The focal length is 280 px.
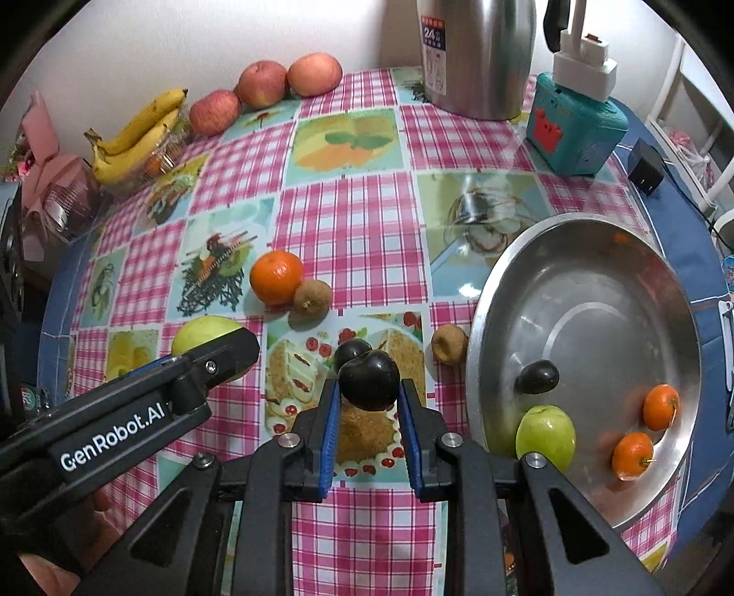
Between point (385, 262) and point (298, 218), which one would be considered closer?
point (385, 262)

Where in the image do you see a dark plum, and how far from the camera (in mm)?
(369, 379), 111 mm

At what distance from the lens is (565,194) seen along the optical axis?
19.3cm

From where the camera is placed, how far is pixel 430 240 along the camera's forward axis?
0.200 m

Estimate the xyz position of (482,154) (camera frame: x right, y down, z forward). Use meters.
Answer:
(0.110, -0.152, 0.217)

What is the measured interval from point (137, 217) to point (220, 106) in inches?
7.70

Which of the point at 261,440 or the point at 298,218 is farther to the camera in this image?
the point at 298,218

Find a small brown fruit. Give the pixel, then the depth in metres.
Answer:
(448, 344), 0.155 metres

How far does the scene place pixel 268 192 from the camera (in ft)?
0.799

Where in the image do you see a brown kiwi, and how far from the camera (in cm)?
(312, 296), 17.7 cm

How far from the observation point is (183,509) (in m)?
0.048

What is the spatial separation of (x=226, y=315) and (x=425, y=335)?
15.7cm

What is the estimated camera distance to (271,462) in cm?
6.7

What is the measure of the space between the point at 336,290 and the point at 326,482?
0.484ft

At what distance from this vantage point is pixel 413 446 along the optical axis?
0.252 ft

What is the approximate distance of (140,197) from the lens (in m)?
0.304

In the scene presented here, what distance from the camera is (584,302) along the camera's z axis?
0.166 m

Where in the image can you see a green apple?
(546, 437)

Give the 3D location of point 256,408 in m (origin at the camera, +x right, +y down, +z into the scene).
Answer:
(-0.080, 0.067, 0.186)

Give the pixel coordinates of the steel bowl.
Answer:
(597, 257)

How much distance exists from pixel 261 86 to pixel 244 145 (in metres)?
0.099

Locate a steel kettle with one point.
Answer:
(477, 55)
